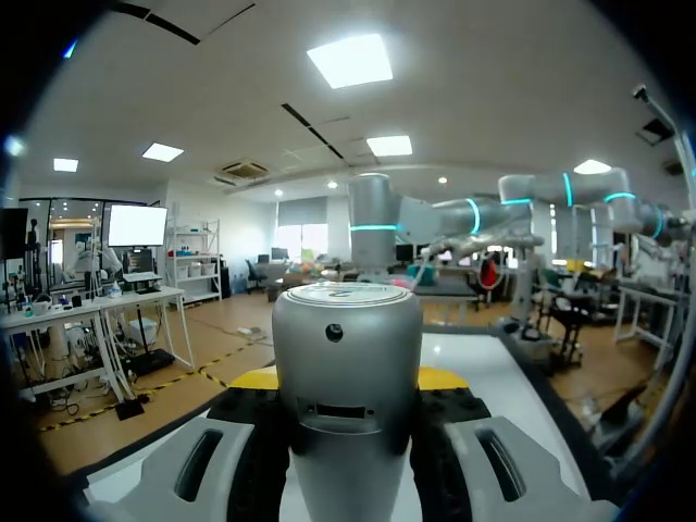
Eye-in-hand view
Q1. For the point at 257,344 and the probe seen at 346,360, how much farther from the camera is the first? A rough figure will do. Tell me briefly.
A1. by 8 ft

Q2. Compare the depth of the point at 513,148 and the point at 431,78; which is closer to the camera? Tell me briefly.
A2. Should be the point at 431,78.

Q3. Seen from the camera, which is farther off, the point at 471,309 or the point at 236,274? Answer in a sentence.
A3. My answer is the point at 236,274.

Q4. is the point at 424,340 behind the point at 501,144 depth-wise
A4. no

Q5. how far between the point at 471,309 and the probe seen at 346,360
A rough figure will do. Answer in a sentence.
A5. My estimate is 14 ft.

